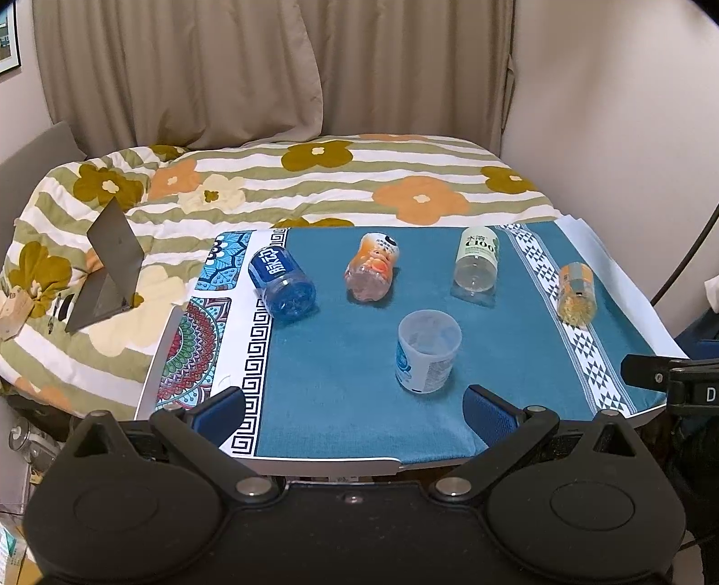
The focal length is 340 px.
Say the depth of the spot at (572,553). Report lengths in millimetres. 34 mm
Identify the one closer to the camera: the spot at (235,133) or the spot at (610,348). the spot at (610,348)
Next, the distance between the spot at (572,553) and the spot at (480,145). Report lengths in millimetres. 1840 mm
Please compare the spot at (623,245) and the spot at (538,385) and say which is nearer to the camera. the spot at (538,385)
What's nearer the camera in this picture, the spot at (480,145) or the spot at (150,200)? the spot at (150,200)
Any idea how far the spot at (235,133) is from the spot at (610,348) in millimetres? 1641 mm
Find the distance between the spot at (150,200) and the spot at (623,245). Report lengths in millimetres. 1694 mm
